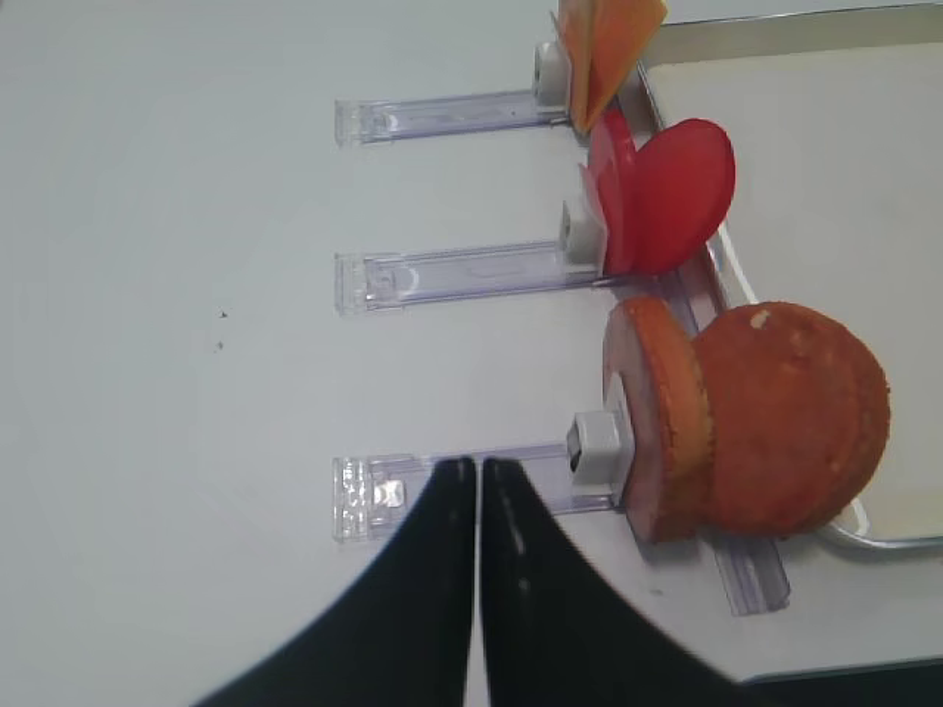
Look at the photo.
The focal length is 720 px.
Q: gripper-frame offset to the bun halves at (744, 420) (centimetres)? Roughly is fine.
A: Right by 11 cm, down by 7 cm, forward by 15 cm
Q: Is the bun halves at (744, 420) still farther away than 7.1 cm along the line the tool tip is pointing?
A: Yep
